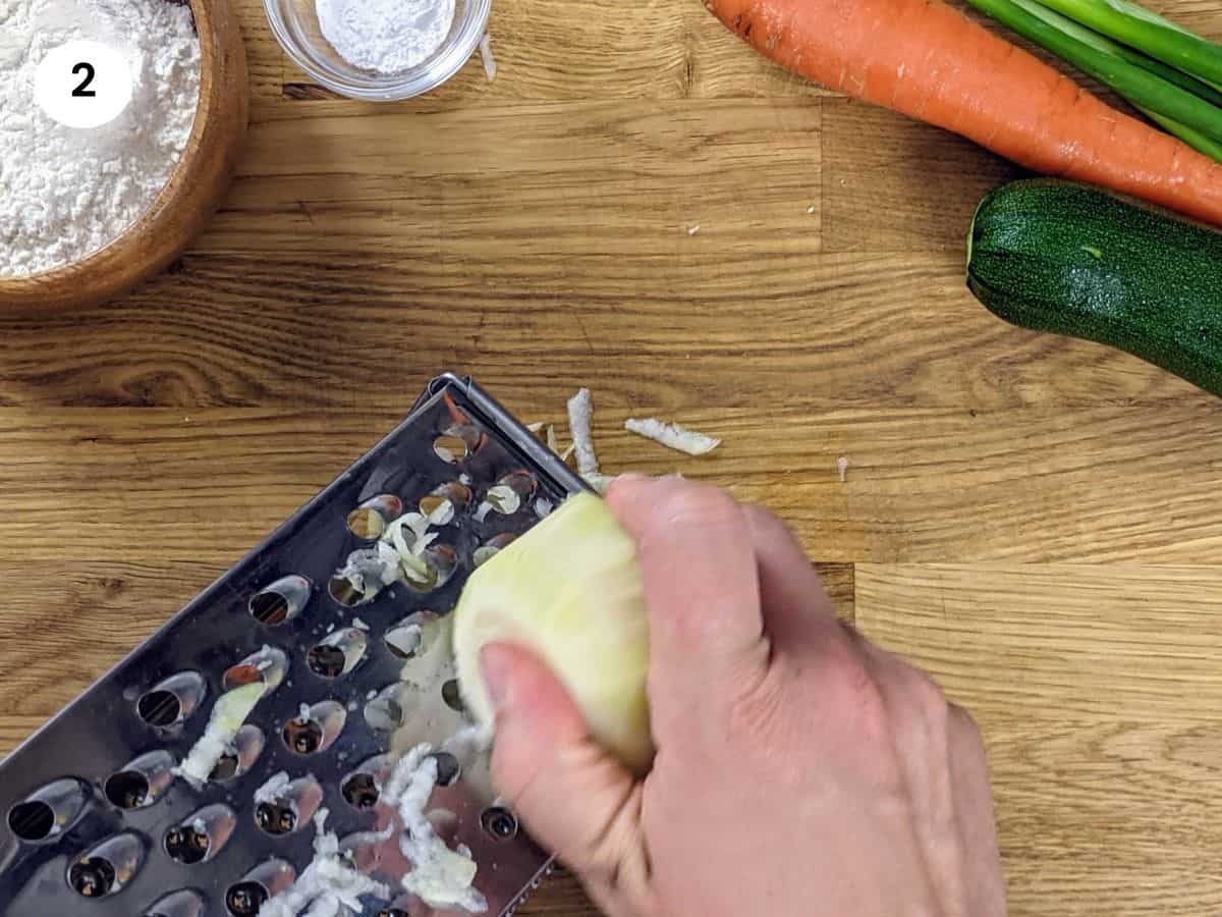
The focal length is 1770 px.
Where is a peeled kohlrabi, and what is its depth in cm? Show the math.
Location: (566, 622)
Endpoints: (526, 533), (636, 770)
Size in pixels = sqrt((636 - 526)^2 + (770 - 533)^2) = 261 px
Real size: about 6.3 cm
Distance = focal length * real size / size in pixels = 1770 * 6.3 / 261 = 42.7 cm
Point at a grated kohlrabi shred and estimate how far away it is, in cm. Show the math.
Location: (672, 435)
Endpoints: (623, 422), (715, 447)
Size in pixels = sqrt((715 - 623)^2 + (447 - 422)^2) = 95 px
Real size: about 2.9 cm
Distance = focal length * real size / size in pixels = 1770 * 2.9 / 95 = 54.0 cm
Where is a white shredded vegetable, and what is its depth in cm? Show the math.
Location: (219, 733)
Endpoints: (185, 780), (257, 681)
Size in pixels = sqrt((257 - 185)^2 + (780 - 681)^2) = 122 px
Real size: about 3.0 cm
Distance = focal length * real size / size in pixels = 1770 * 3.0 / 122 = 43.5 cm
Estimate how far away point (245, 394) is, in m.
0.537
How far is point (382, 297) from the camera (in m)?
0.539
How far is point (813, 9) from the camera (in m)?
0.539
